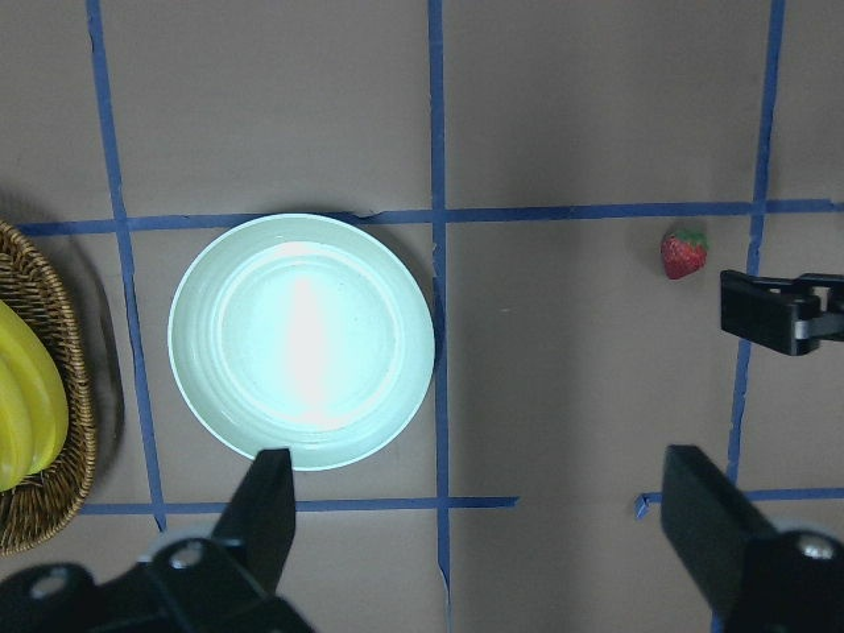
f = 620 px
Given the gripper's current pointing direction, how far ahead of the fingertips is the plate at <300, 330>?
~12.2 inches

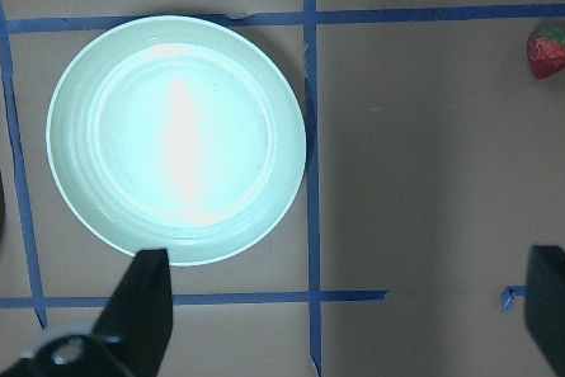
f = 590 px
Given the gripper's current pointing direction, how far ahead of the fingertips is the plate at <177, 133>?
~12.0 inches

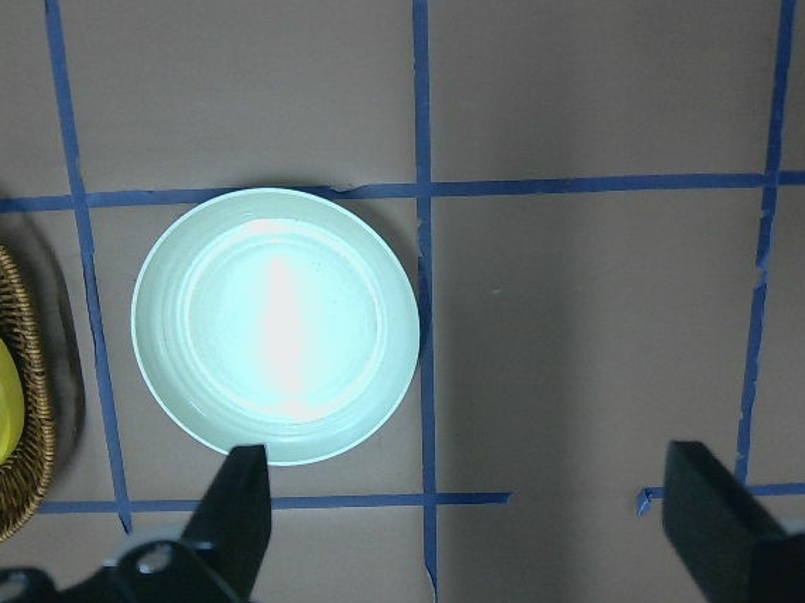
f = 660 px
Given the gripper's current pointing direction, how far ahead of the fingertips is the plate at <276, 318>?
~12.0 inches

